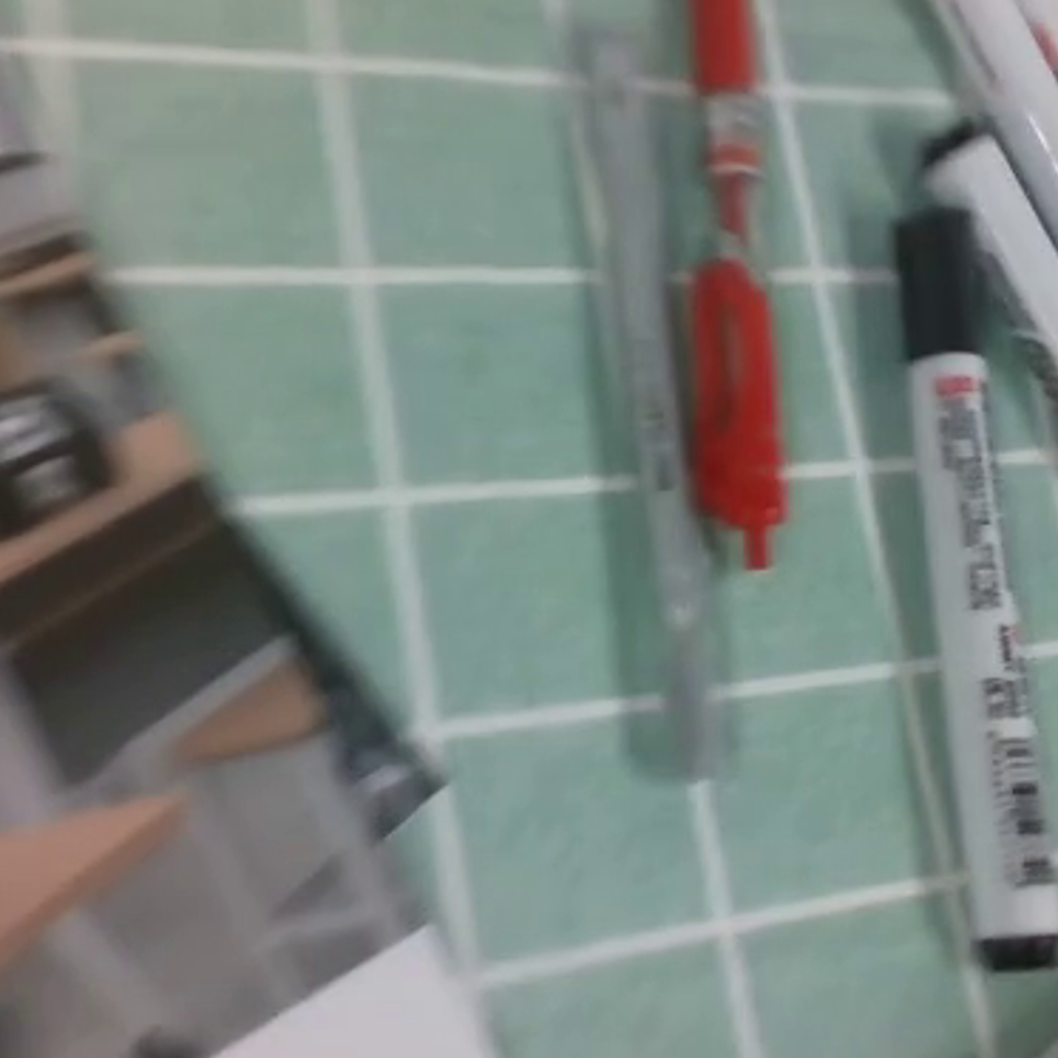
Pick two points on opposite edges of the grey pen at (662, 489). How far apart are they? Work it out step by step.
True size ≈ 14.2 cm
Endpoints: (608, 36), (697, 774)
Size in the image = √((697 − 608)² + (774 − 36)²) = 743 px
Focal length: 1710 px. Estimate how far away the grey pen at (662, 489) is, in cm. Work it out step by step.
Distance = focal length × true size / size in the image = 1710 × 14.2 / 743 = 32.7 cm
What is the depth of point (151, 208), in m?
0.283
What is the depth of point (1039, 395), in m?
0.347
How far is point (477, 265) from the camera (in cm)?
30.5
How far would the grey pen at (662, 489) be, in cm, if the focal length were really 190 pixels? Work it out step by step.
Distance = focal length × true size / size in the image = 190 × 14.2 / 743 = 3.6 cm
